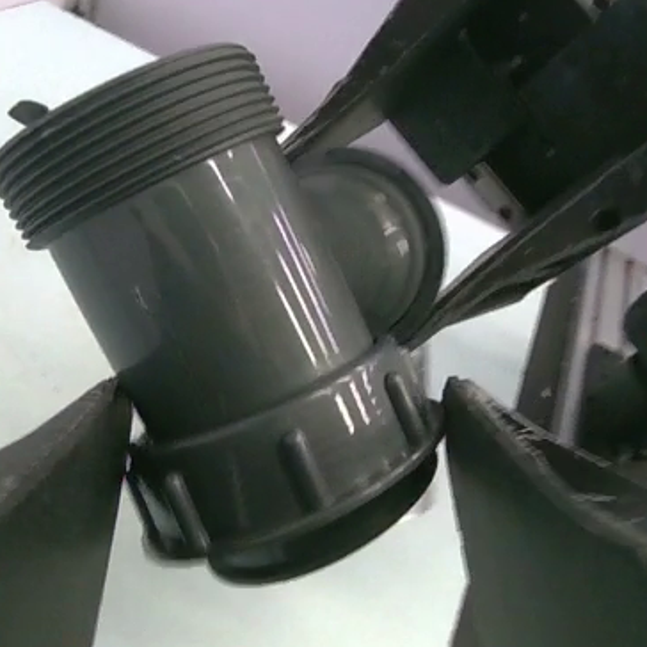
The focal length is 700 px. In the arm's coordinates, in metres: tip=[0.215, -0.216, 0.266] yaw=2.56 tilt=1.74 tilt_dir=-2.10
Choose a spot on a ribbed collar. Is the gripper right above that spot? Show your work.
Ribbed collar: at (290, 459)
Spot straight below the gripper: (289, 379)
Error right in the image ≈ -0.002 m
Error up in the image ≈ -0.028 m
Image right, in the arm's axes = (cos(yaw), sin(yaw)) = (cos(2.56), sin(2.56)) = (-0.836, 0.549)
Image up, in the arm's axes = (-sin(yaw), cos(yaw)) = (-0.549, -0.836)
Move = error right · image right + error up · image up = -0.002 · (-0.836, 0.549) + (-0.028) · (-0.549, -0.836) = (0.017, 0.022) m
Target = tip + move = (0.215, -0.216) + (0.017, 0.022) = (0.232, -0.194) m
Distance to move = √(0.017² + 0.022²) = 0.028 m
Lined up (within 0.02 m)? 0.028 ≥ 0.02, so no
